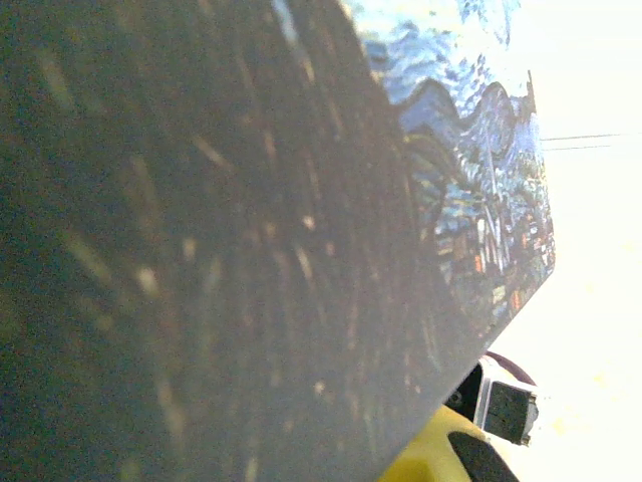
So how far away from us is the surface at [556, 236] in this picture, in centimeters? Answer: about 68.1 cm
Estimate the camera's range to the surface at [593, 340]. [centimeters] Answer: about 61.4 cm
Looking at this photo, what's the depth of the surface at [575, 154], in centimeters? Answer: about 71.5 cm
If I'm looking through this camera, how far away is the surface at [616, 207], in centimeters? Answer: about 66.7 cm
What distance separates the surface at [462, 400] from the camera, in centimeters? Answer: about 18.7 cm
